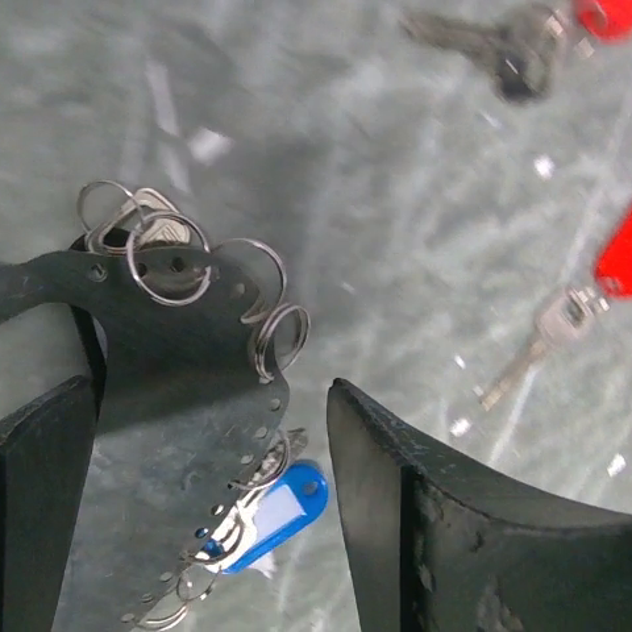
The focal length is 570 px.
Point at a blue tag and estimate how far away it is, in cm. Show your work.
Position in the image: (292, 503)
Endpoints: (231, 573), (321, 472)
Apparent span = √((321 - 231)² + (573 - 472)²) = 135 px
Real span ≈ 4.6 cm
Distance from the camera = focal length × real span / apparent span = 570 × 4.6 / 135 = 19.4 cm
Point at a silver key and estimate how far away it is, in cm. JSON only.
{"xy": [564, 321], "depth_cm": 20.9}
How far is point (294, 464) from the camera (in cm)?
18.8
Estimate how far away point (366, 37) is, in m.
0.143
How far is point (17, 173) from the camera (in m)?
0.127
